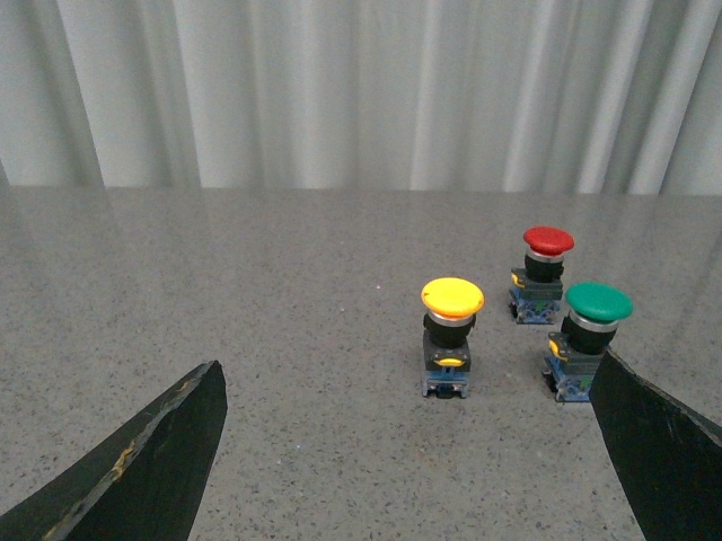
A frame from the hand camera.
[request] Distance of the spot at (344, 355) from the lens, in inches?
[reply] The depth is 13.5 inches.
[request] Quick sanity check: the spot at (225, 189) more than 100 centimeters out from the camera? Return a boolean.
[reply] false
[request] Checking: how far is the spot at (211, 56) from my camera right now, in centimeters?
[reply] Around 60.5 centimeters.
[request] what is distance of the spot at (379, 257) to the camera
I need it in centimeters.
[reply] That's 48.9 centimeters.
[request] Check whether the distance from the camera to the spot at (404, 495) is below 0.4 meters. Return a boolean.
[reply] true
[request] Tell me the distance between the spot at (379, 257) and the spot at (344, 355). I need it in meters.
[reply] It's about 0.171 meters.
